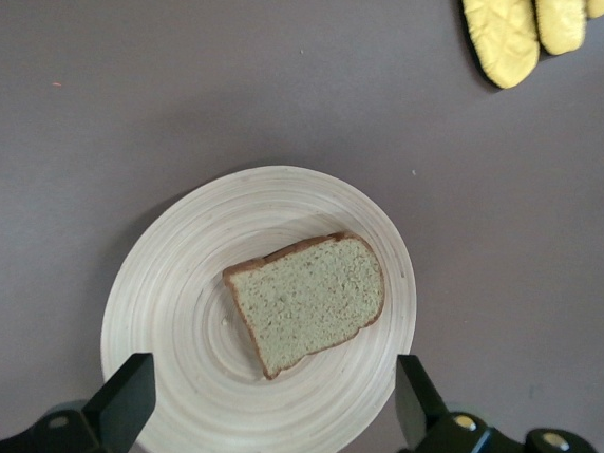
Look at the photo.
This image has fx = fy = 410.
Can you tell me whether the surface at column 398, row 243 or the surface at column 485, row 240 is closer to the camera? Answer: The surface at column 398, row 243 is nearer the lens.
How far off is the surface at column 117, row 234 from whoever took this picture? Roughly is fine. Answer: 364 millimetres from the camera.
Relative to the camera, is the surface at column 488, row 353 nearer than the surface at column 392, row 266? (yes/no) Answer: no
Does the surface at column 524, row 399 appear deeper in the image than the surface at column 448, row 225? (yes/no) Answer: yes
